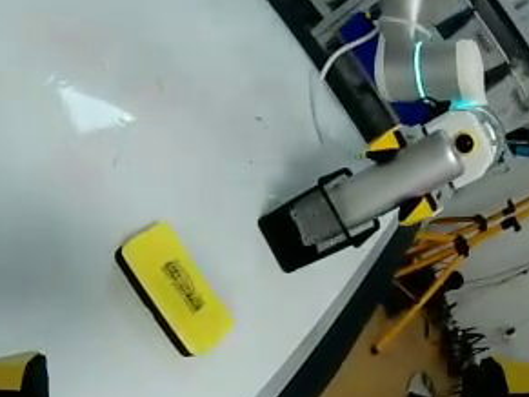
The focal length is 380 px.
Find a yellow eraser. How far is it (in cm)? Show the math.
Position in the image: (155, 261)
Endpoints: (137, 236), (213, 345)
Size in the image = √((213 − 137)² + (345 − 236)²) = 133 px
Physical size ≈ 10.8 cm
Distance = focal length × physical size ÷ size in the image = 380 × 10.8 ÷ 133 = 30.9 cm
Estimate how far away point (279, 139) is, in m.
0.546
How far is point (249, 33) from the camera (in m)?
0.636
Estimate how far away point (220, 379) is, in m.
0.311
